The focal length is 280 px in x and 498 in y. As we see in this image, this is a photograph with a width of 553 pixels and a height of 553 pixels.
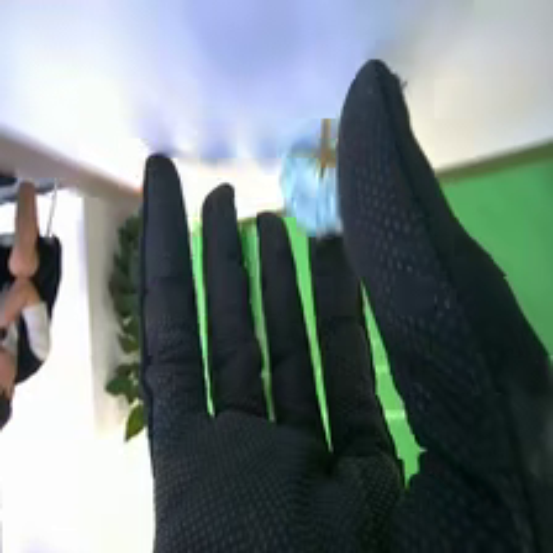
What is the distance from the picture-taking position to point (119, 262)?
2559 millimetres

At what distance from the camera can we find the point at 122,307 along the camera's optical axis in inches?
99.13

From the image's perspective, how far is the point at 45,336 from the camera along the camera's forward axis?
1.673 meters

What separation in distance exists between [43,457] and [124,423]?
65.1cm

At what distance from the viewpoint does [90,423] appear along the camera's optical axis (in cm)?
239.5

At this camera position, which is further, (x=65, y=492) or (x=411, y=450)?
(x=65, y=492)

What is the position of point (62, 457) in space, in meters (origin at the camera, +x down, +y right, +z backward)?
(0.900, -1.888, -2.411)

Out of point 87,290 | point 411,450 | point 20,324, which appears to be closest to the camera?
point 411,450

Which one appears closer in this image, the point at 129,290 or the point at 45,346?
the point at 45,346

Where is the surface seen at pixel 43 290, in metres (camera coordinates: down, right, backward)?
(0.053, -1.443, -1.689)

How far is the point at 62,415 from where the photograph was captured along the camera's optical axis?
95.05 inches

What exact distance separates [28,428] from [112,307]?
0.902 m

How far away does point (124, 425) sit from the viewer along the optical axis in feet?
8.566

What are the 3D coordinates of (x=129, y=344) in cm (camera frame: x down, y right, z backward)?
(36.9, -140.6, -260.7)

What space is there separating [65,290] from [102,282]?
28.8 cm

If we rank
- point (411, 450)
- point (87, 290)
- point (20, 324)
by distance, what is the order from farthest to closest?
point (87, 290) → point (20, 324) → point (411, 450)

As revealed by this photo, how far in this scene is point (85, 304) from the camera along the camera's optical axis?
94.25 inches

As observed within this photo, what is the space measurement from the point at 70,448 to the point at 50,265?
45.84 inches

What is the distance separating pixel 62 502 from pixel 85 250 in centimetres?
125.1

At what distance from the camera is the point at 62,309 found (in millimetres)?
2409

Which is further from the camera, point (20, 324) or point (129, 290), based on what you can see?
point (129, 290)

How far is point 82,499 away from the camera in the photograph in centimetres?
239.5

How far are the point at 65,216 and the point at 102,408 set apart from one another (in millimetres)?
1001
